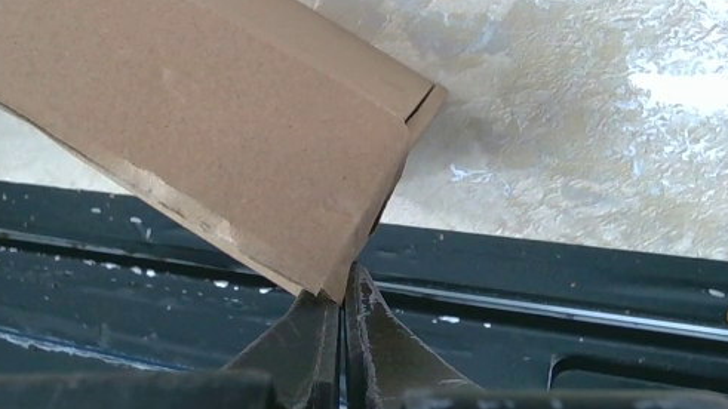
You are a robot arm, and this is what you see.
> Work out how far left or right the box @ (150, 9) is from the claw.
Left by 2.0 inches.
> Quick one: depth of the box?
Approx. 6.1 inches.
